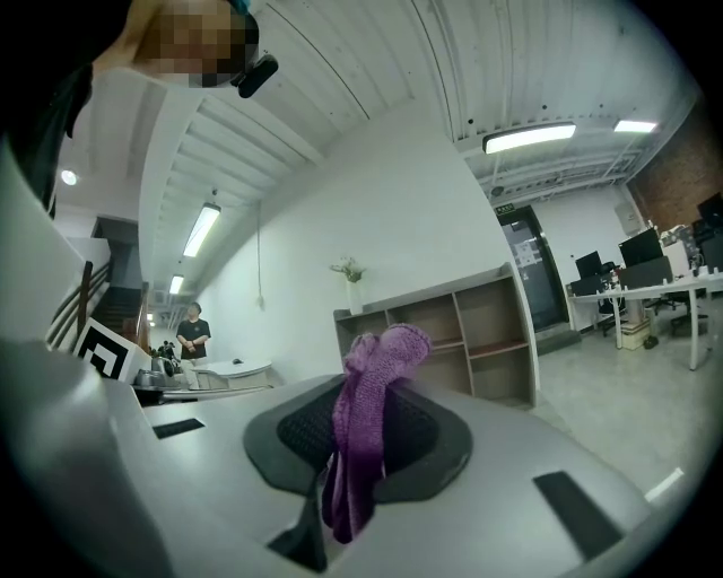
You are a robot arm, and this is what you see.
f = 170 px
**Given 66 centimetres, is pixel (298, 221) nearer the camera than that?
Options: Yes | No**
No

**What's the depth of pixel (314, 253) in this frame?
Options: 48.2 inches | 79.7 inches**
48.2 inches

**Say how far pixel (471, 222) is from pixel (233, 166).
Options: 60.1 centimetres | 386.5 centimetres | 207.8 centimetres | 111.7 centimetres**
207.8 centimetres

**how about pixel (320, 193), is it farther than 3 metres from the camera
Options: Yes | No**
No

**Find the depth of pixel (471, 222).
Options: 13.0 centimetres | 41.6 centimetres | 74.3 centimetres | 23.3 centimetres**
74.3 centimetres

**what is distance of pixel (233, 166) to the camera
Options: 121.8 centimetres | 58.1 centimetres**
121.8 centimetres

